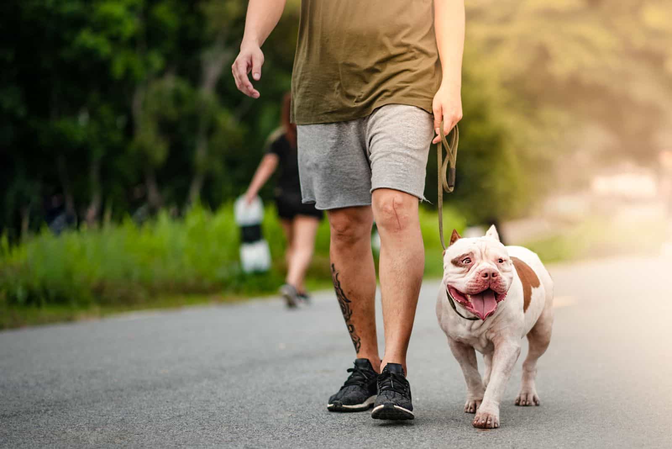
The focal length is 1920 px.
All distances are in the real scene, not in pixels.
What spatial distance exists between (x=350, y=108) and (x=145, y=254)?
1371 cm

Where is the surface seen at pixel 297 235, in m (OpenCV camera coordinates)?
(-0.36, 0.11, 18.22)

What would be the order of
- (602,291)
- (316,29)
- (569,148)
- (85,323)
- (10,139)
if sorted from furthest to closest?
(569,148) > (10,139) > (602,291) > (85,323) > (316,29)

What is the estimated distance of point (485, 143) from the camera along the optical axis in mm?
51125

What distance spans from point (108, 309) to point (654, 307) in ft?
16.8

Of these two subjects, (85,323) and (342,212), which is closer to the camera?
(342,212)

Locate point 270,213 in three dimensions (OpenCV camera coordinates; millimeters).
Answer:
(-920, -157, 27094)

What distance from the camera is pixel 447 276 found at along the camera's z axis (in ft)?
23.1

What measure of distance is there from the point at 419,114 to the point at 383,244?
0.55m

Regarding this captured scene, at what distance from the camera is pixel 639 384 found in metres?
9.36

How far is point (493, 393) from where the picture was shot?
7.13m

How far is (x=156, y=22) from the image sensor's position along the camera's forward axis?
5506cm

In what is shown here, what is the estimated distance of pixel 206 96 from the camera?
5525 cm

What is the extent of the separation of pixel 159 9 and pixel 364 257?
155 feet

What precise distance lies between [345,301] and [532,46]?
66246 millimetres

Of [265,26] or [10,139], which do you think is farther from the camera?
[10,139]

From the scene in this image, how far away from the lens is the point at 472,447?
6461 millimetres

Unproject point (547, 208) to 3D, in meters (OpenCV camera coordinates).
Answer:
(8.15, -0.62, 74.00)

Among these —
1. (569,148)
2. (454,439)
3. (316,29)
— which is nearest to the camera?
(454,439)

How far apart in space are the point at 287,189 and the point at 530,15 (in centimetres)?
5513

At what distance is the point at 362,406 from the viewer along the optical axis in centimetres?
784

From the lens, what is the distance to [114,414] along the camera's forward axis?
307 inches

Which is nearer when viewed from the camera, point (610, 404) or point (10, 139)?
point (610, 404)
